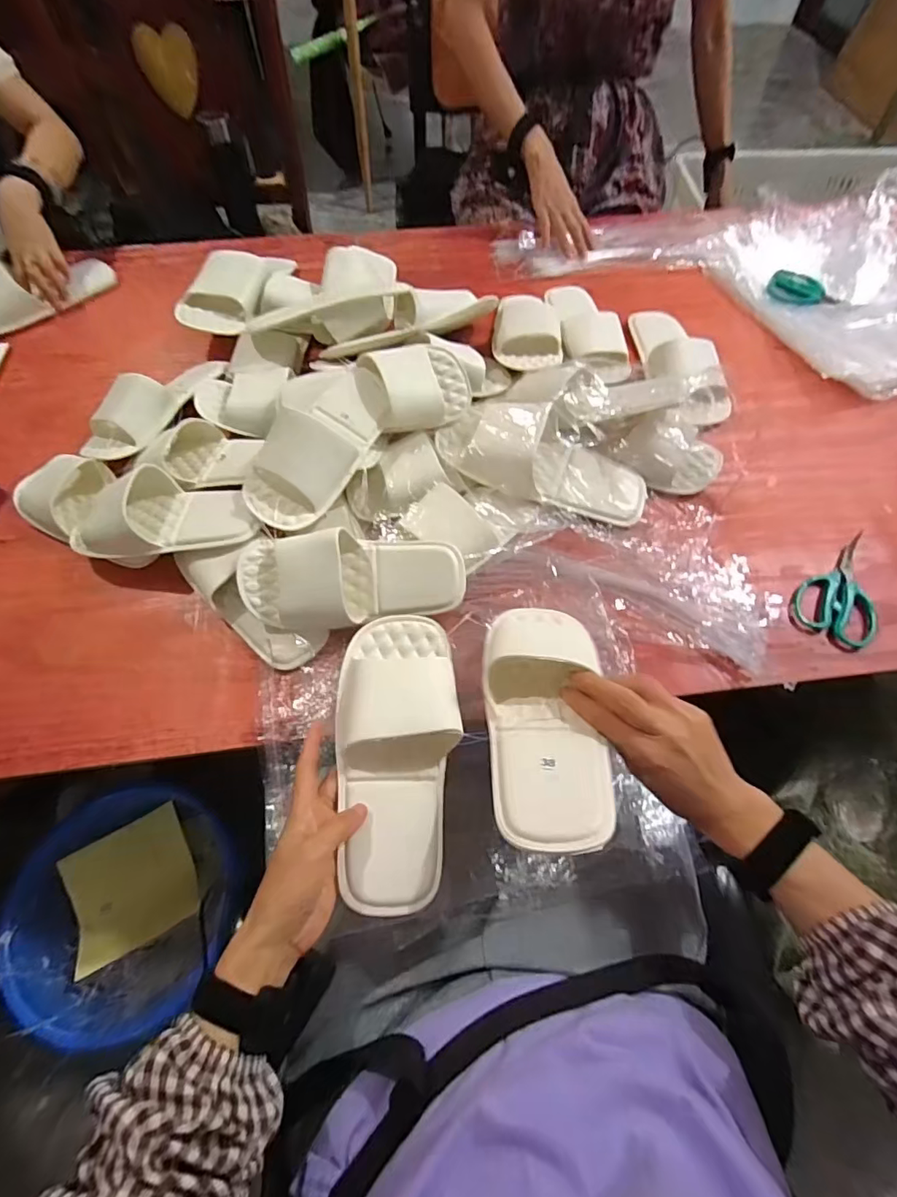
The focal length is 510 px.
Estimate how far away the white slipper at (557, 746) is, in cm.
42.2
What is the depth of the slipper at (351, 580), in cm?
54.4
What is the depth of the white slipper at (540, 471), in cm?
63.3
